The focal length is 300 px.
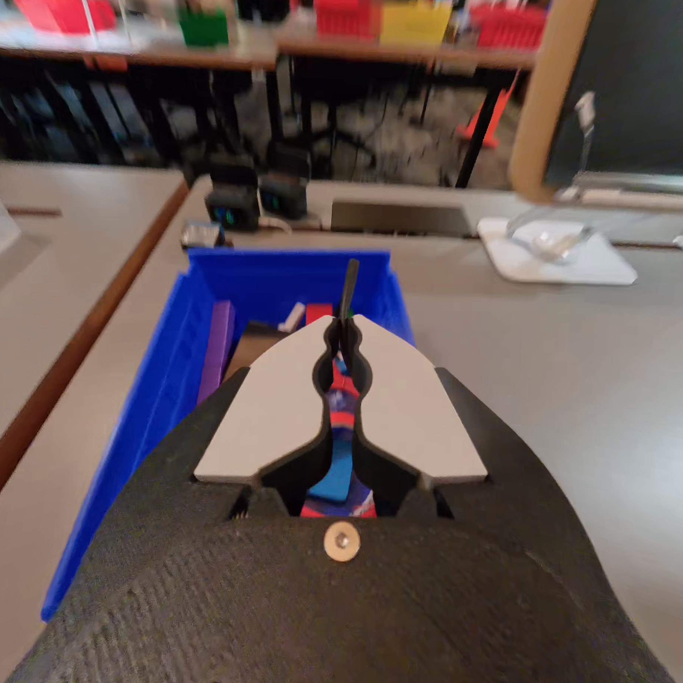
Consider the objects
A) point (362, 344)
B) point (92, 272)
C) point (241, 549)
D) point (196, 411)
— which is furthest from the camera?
point (92, 272)

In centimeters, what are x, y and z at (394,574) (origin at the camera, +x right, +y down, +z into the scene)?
(0.8, 3.6, 4.6)

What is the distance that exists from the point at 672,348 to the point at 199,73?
1938 mm

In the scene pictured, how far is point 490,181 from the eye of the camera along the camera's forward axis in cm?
223.1

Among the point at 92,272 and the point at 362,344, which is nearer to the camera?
the point at 362,344

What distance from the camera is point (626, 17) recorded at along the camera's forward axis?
274 millimetres

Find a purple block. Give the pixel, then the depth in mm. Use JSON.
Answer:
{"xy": [218, 348], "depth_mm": 320}

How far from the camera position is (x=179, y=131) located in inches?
83.35

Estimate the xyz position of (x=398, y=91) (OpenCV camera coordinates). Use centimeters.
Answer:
(63.6, -277.7, 327.3)

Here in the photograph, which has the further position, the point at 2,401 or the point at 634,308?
the point at 634,308

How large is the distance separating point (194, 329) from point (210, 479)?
269 mm

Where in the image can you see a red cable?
[339,415]

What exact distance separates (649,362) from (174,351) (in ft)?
1.805

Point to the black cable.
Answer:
[349,286]

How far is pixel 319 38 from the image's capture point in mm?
1266

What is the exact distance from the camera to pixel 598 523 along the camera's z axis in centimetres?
26.5

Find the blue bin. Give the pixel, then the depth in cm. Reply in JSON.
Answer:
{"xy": [160, 386], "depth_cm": 24.3}

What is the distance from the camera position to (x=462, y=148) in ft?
8.473

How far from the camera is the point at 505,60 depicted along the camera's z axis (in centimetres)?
123.6

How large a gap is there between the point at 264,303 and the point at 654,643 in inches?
17.48

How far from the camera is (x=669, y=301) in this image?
0.445 m
